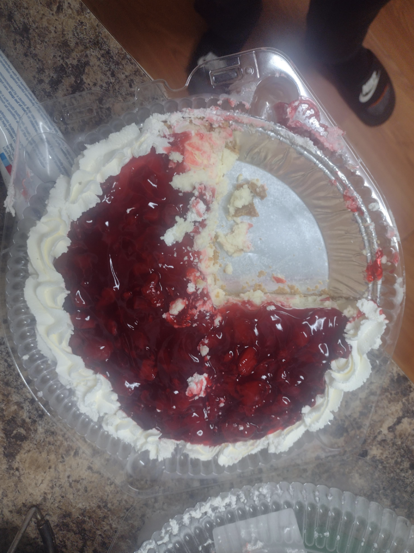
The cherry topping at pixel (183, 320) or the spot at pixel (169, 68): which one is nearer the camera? cherry topping at pixel (183, 320)
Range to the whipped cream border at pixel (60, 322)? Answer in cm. 27
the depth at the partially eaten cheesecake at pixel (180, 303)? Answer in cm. 28
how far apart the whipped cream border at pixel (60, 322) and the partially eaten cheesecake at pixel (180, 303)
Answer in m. 0.08
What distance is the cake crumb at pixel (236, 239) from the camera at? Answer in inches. 12
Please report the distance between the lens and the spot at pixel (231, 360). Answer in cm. 28
